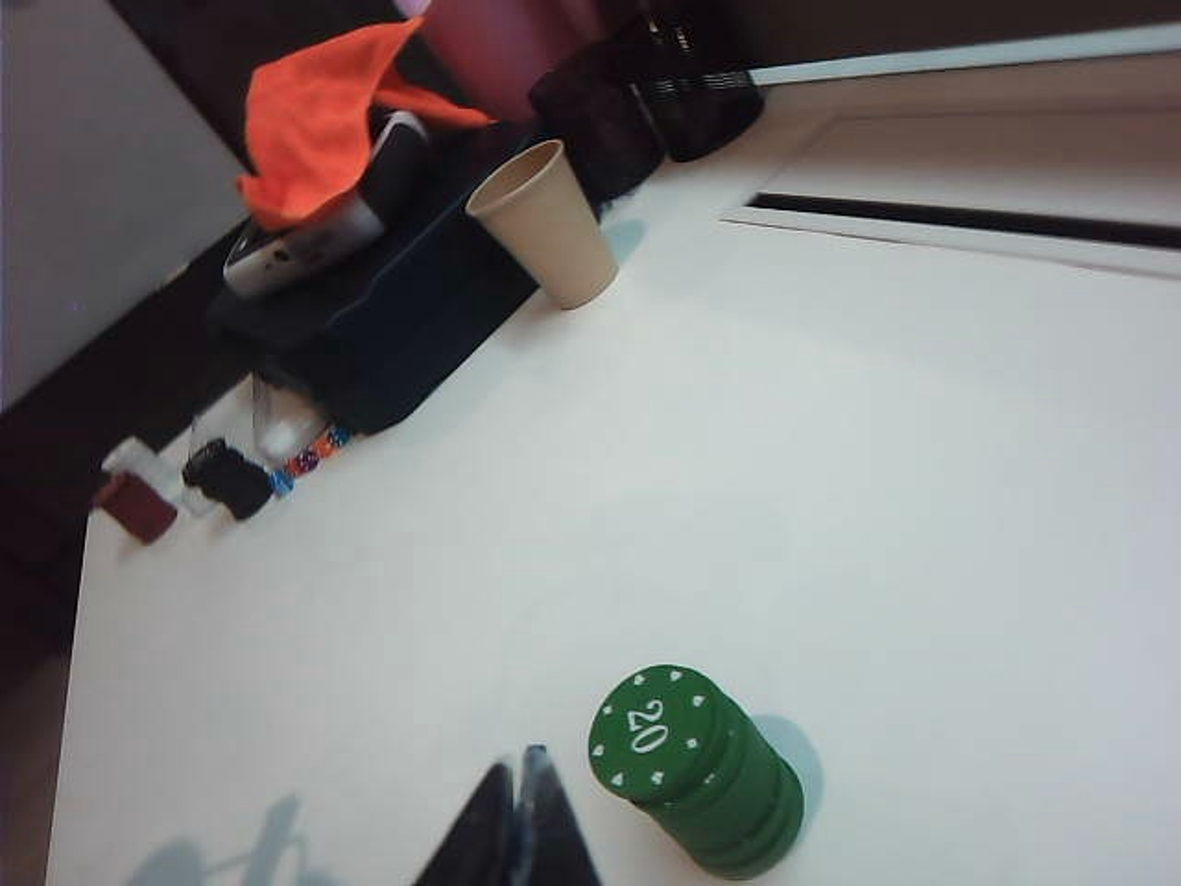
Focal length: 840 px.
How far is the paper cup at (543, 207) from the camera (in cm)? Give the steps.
True size ≈ 10.8 cm
Opposite edges: (502, 165), (614, 279)
Apparent size = √((614 - 502)² + (279 - 165)²) = 160 px
Depth = focal length · true size / apparent size = 840 · 10.8 / 160 = 56.7 cm
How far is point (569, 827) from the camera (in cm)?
8.3
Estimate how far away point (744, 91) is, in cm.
63.4
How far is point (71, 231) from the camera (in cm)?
197.0
